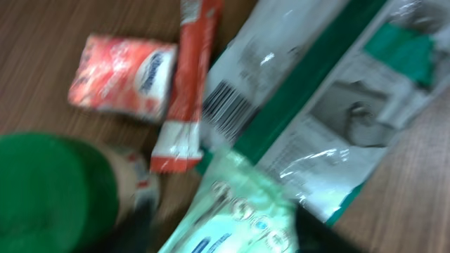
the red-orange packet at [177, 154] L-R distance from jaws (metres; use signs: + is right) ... -0.03
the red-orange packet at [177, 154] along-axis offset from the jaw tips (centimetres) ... 6
